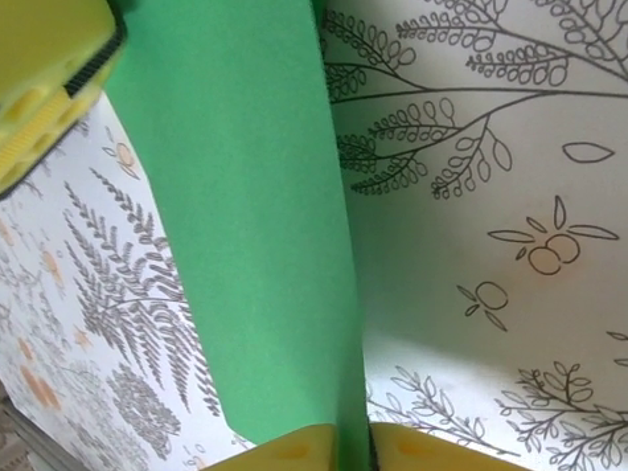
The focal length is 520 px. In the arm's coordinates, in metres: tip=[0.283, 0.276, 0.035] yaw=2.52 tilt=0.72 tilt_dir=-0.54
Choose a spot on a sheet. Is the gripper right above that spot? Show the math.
Sheet: pixel (250, 170)
Spot straight below the gripper: (429, 371)
Offset right in the image: about -0.038 m
Offset up in the image: about 0.041 m
Image right, in the arm's axes = (cos(yaw), sin(yaw)) = (cos(2.52), sin(2.52)) = (-0.813, 0.582)
Image up, in the arm's axes = (-sin(yaw), cos(yaw)) = (-0.582, -0.813)
Move = offset right * image right + offset up * image up = -0.038 * (-0.813, 0.582) + 0.041 * (-0.582, -0.813) = (0.007, -0.055) m
New position = tip + move = (0.283, 0.276) + (0.007, -0.055) = (0.290, 0.221) m
Length of the move = sqrt(0.007^2 + (-0.055)^2) = 0.055 m
Lined up (within 0.02 m)? 0.055 >= 0.02, so no
